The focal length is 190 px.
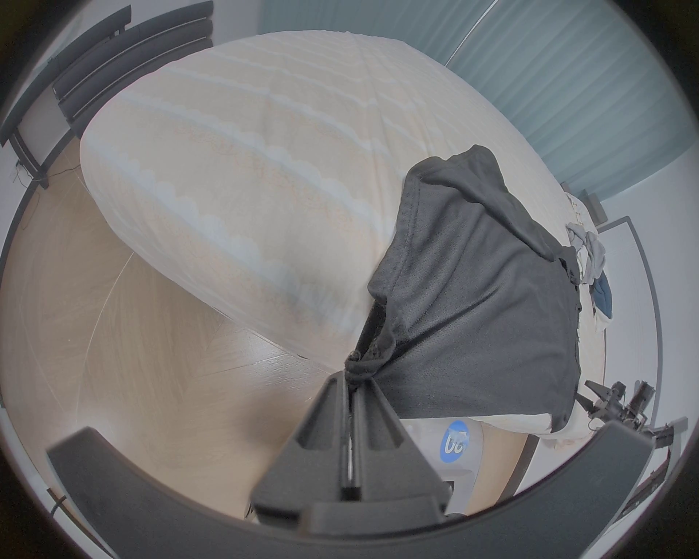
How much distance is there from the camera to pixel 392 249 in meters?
0.136

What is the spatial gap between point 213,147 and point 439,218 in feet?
0.673

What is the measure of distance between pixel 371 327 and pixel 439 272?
73 mm

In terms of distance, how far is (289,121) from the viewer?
139 mm

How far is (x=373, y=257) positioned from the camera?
0.131 metres

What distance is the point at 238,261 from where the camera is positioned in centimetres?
11.0

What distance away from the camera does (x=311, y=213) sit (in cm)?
12.5

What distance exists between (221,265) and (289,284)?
4.8cm

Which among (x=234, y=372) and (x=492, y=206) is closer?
(x=492, y=206)

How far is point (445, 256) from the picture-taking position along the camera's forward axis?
0.482 feet

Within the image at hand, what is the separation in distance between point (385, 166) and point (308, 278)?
127mm

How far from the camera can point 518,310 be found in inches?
7.09

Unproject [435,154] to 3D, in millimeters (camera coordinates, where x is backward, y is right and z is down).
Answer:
(-196, 110, -156)

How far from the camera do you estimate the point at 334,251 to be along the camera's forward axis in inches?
4.88

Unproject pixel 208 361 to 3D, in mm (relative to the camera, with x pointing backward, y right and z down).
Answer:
(-411, -374, 221)

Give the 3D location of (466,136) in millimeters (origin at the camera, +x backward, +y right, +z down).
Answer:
(-259, 216, -261)

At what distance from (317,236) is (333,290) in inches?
1.47

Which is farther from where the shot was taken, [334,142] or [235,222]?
[334,142]

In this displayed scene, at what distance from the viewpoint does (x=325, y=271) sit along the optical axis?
0.396ft

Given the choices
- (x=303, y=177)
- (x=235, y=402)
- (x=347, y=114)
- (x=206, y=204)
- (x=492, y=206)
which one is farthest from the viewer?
(x=235, y=402)

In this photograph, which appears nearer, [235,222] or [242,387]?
[235,222]

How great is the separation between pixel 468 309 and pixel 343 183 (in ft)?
0.491

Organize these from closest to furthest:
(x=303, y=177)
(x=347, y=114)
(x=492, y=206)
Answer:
(x=303, y=177) < (x=347, y=114) < (x=492, y=206)
